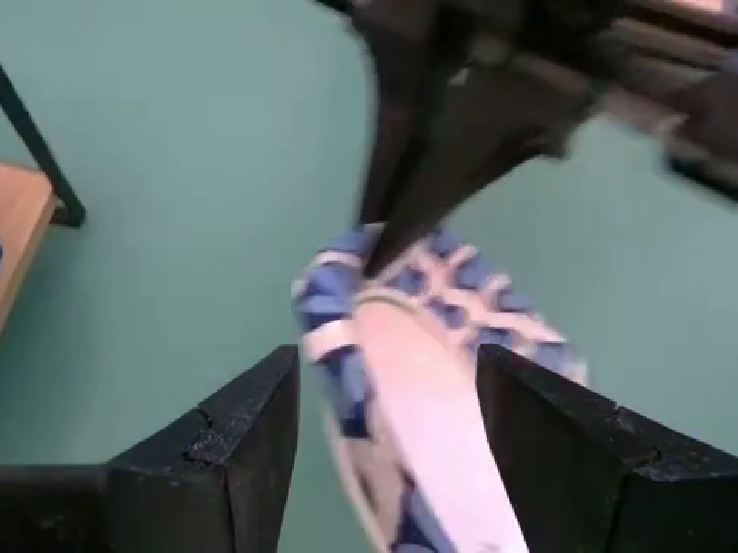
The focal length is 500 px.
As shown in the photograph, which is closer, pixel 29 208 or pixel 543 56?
pixel 543 56

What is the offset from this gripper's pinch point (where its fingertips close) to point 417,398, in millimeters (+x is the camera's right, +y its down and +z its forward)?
(13, 25, 74)

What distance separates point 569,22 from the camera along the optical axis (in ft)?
0.470

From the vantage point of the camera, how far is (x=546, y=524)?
0.079 meters

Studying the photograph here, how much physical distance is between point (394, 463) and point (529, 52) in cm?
12.3

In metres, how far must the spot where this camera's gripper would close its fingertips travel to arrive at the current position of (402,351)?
0.084

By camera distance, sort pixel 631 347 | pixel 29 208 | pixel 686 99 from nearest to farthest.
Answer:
1. pixel 686 99
2. pixel 29 208
3. pixel 631 347

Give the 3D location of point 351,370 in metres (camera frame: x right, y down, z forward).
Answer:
(-0.005, 0.027, 0.141)

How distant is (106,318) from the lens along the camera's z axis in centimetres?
28.0

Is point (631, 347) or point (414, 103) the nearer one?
point (414, 103)

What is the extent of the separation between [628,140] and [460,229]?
195mm

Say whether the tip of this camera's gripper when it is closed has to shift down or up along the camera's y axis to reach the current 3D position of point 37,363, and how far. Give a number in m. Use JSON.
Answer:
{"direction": "down", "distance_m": 0.028}

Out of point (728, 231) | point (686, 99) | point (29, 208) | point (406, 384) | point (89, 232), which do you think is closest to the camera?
point (686, 99)

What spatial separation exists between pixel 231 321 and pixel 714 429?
13.35 inches

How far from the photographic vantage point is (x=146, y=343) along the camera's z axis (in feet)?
0.922

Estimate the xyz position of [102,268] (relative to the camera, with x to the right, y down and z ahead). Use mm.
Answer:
(-160, -5, 290)

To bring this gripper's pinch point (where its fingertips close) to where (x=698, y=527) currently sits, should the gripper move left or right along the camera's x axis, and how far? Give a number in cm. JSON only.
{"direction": "right", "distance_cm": 2.8}

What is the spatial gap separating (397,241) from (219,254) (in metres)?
0.174

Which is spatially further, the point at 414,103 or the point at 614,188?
the point at 614,188

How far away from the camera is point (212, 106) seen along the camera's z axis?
34.8 cm

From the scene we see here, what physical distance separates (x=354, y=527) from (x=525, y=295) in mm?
192

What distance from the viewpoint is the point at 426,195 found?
16.6 cm

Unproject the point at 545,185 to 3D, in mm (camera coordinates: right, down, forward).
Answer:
(138, -72, 398)

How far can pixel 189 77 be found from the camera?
1.151 feet

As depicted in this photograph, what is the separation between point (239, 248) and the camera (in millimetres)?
316

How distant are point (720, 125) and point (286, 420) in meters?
0.127

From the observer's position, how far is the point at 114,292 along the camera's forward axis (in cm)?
28.6
